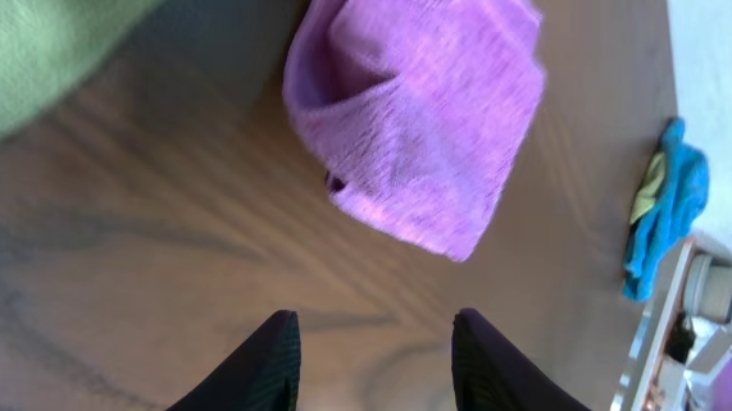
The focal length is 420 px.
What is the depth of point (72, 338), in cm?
14.1
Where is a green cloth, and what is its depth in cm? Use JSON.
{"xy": [50, 3], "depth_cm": 8.2}
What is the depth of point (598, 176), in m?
0.488
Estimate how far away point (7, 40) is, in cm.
8.2
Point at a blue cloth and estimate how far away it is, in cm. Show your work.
Pixel: (663, 225)
Opposite edges: (641, 299), (691, 147)
Size in the image = sqrt((691 - 641)^2 + (299 - 147)^2) = 160 px
Actual size ≈ 24.7 cm
Depth = focal length * actual size / size in the image = 420 * 24.7 / 160 = 64.8 cm
